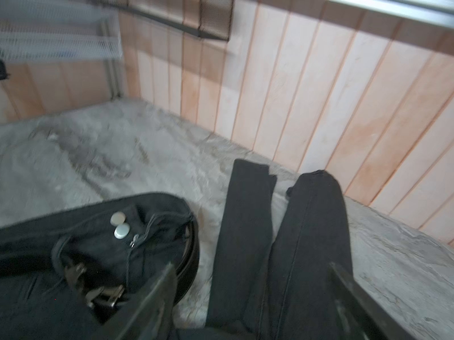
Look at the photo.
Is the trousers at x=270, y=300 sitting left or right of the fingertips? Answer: right
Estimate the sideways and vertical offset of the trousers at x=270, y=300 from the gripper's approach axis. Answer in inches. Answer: right by 0.9 in and down by 7.6 in
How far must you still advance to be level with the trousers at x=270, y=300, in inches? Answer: approximately 4.0 in
